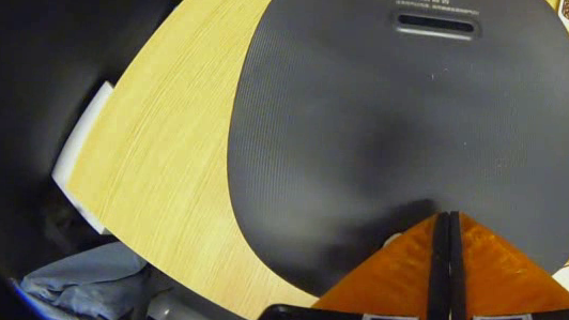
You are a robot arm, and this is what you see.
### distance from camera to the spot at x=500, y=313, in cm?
~7.1 cm

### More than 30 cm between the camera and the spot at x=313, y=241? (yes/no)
no

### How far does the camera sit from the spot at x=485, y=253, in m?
~0.106 m

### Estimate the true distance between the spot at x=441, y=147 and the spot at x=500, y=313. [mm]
~104 mm

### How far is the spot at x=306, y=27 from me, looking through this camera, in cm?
~17.8 cm

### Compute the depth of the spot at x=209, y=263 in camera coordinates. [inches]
~15.0 in

